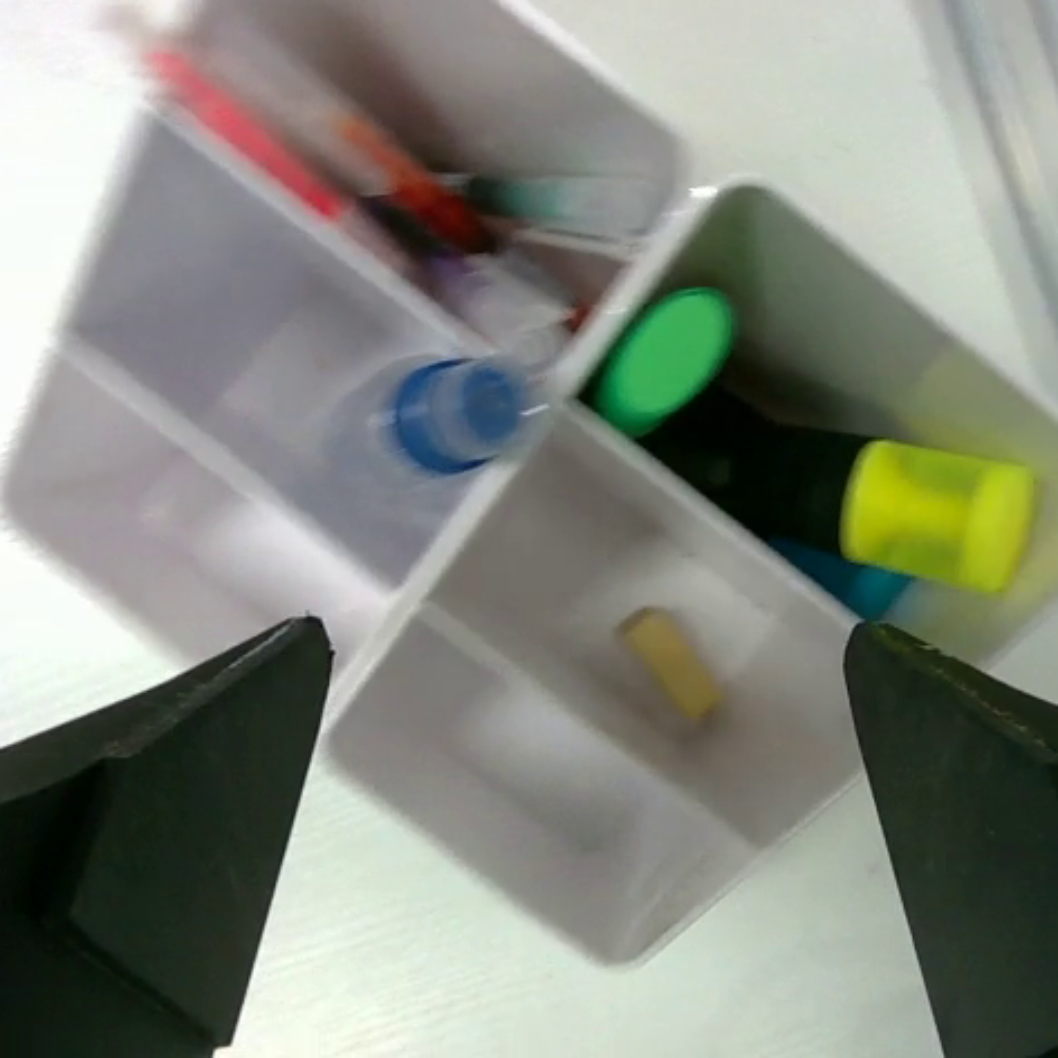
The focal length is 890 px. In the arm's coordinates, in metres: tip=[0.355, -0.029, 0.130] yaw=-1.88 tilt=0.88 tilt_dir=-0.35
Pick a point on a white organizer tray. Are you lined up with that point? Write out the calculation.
White organizer tray: pixel (164, 274)
Where the gripper would land if lowered straight down: (568, 593)
Error right in the image: about -0.090 m
Error up in the image: about 0.076 m
Image right, in the arm's axes = (cos(yaw), sin(yaw)) = (cos(-1.88), sin(-1.88)) = (-0.304, -0.953)
Image up, in the arm's axes = (-sin(yaw), cos(yaw)) = (0.953, -0.304)
Move = error right * image right + error up * image up = -0.090 * (-0.304, -0.953) + 0.076 * (0.953, -0.304) = (0.100, 0.063) m
Goal = tip + move = (0.355, -0.029) + (0.100, 0.063) = (0.455, 0.034) m
Length of the move = sqrt(0.100^2 + 0.063^2) = 0.118 m
Lined up (within 0.02 m)? 0.118 >= 0.02, so no
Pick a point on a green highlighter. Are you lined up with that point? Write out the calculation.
Green highlighter: pixel (662, 359)
Where the gripper would land if lowered straight down: (568, 593)
Error right in the image: about 0.014 m
Error up in the image: about 0.048 m
Image right, in the arm's axes = (cos(yaw), sin(yaw)) = (cos(-1.88), sin(-1.88)) = (-0.304, -0.953)
Image up, in the arm's axes = (-sin(yaw), cos(yaw)) = (0.953, -0.304)
Move = error right * image right + error up * image up = 0.014 * (-0.304, -0.953) + 0.048 * (0.953, -0.304) = (0.041, -0.028) m
Goal = tip + move = (0.355, -0.029) + (0.041, -0.028) = (0.396, -0.057) m
Length of the move = sqrt(0.041^2 + (-0.028)^2) = 0.050 m
Lined up (within 0.02 m)? 0.050 >= 0.02, so no
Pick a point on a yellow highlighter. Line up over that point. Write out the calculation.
Yellow highlighter: pixel (949, 516)
Where the gripper would land if lowered straight down: (568, 593)
Error right in the image: about 0.073 m
Error up in the image: about 0.020 m
Image right, in the arm's axes = (cos(yaw), sin(yaw)) = (cos(-1.88), sin(-1.88)) = (-0.304, -0.953)
Image up, in the arm's axes = (-sin(yaw), cos(yaw)) = (0.953, -0.304)
Move = error right * image right + error up * image up = 0.073 * (-0.304, -0.953) + 0.020 * (0.953, -0.304) = (-0.003, -0.076) m
Goal = tip + move = (0.355, -0.029) + (-0.003, -0.076) = (0.352, -0.105) m
Length of the move = sqrt((-0.003)^2 + (-0.076)^2) = 0.076 m
Lined up before moving (within 0.02 m)? 0.076 >= 0.02, so no
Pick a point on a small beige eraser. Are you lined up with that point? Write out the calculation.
Small beige eraser: pixel (673, 662)
Where the gripper would land if lowered straight down: (568, 593)
Error right in the image: about 0.031 m
Error up in the image: about -0.021 m
Image right, in the arm's axes = (cos(yaw), sin(yaw)) = (cos(-1.88), sin(-1.88)) = (-0.304, -0.953)
Image up, in the arm's axes = (-sin(yaw), cos(yaw)) = (0.953, -0.304)
Move = error right * image right + error up * image up = 0.031 * (-0.304, -0.953) + (-0.021) * (0.953, -0.304) = (-0.029, -0.023) m
Goal = tip + move = (0.355, -0.029) + (-0.029, -0.023) = (0.326, -0.052) m
Length of the move = sqrt((-0.029)^2 + (-0.023)^2) = 0.037 m
Lined up (within 0.02 m)? 0.037 >= 0.02, so no
